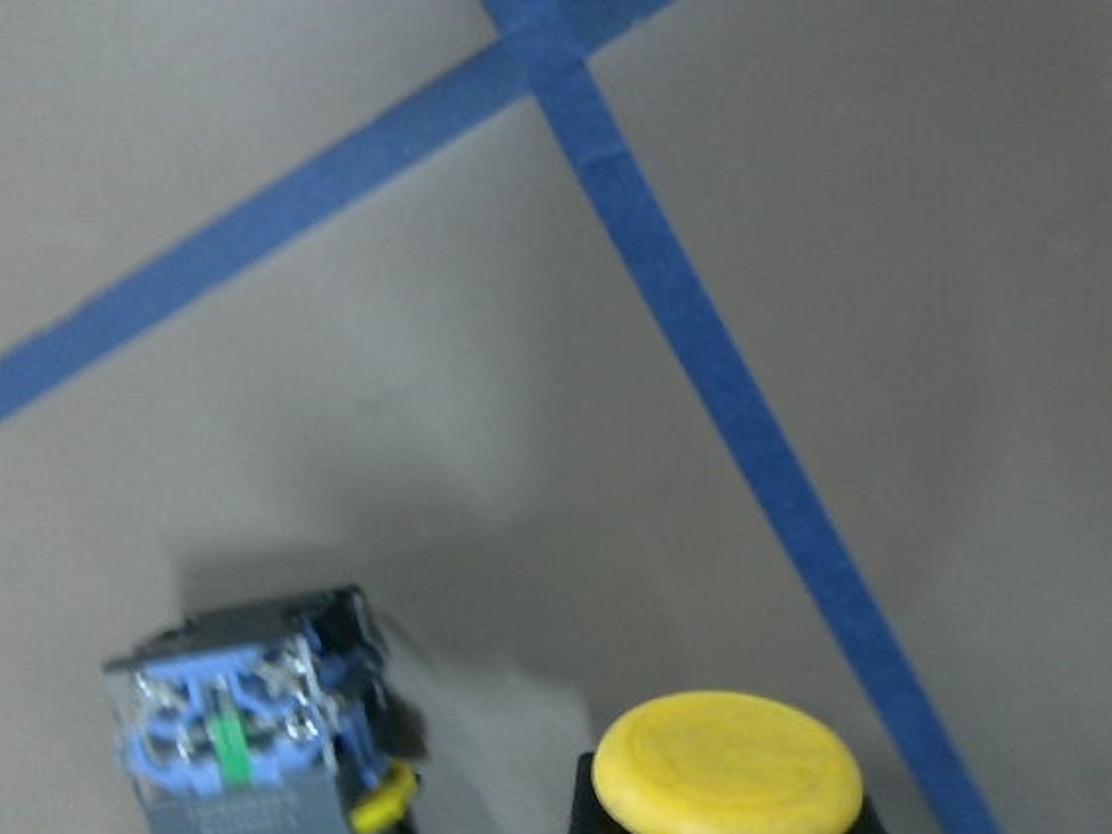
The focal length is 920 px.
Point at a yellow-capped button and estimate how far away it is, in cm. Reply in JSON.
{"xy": [720, 777], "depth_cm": 12.9}
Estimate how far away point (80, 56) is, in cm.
15.6
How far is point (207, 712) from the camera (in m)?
0.150
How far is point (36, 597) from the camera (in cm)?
17.6
